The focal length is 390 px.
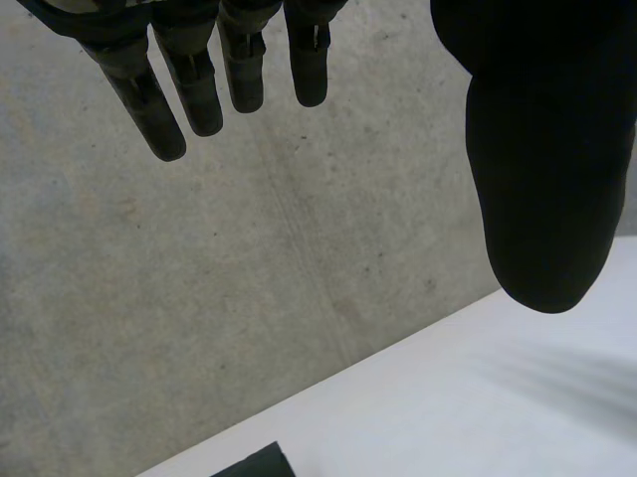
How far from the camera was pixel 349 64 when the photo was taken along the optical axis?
2.455 ft

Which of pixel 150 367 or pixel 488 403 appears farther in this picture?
pixel 150 367

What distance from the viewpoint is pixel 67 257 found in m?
0.611

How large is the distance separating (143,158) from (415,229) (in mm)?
510

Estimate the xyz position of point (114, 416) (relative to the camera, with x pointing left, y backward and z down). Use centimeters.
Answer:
(32.8, -62.2, 28.2)

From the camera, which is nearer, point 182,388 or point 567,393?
point 567,393

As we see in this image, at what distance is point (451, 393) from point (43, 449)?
0.614 m

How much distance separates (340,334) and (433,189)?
342 mm

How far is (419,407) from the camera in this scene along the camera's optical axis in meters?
0.495

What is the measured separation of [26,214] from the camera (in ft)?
1.965

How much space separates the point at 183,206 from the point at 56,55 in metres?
0.308

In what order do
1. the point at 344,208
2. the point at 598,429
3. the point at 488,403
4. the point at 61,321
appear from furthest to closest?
the point at 344,208 → the point at 61,321 → the point at 488,403 → the point at 598,429

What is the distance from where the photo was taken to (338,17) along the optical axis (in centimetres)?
74.6

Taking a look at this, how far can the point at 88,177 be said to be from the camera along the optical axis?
0.623 metres

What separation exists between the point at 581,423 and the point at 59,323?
27.50 inches

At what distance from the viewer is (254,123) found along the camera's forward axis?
69.6 centimetres

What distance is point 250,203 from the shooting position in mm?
690

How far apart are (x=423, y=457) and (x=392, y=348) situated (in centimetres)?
33.1

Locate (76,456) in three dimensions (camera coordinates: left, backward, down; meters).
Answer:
(0.381, -0.606, 0.337)

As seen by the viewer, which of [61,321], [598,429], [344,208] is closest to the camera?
[598,429]

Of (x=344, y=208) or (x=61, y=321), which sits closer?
(x=61, y=321)

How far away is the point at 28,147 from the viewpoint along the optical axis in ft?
1.978

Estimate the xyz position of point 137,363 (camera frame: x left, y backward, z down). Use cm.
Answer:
(29.6, -63.3, 19.9)
